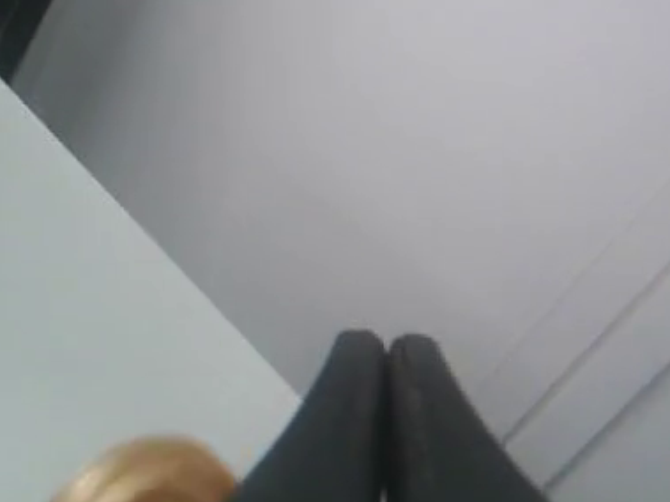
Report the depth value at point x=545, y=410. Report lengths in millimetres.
I'd estimate 992 mm.

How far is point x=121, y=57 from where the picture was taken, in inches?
Around 46.2 in.

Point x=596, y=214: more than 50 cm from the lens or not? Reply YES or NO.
YES

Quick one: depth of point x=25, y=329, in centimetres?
I'd estimate 51.5 cm.

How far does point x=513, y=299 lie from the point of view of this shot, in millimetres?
Maybe 977 mm.

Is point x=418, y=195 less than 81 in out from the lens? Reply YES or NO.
YES

